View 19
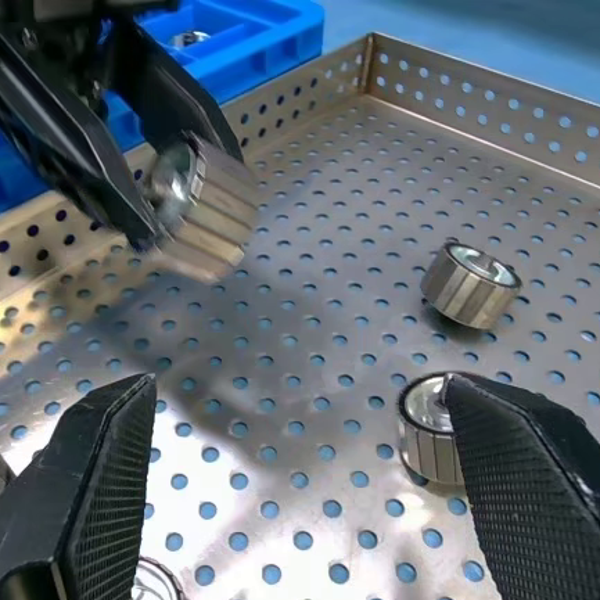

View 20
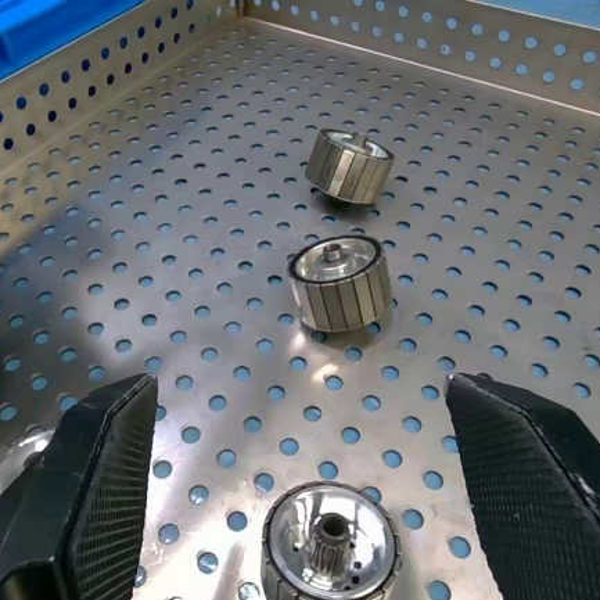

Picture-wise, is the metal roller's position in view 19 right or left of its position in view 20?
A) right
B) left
A) right

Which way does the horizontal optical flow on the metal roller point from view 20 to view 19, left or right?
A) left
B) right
B) right

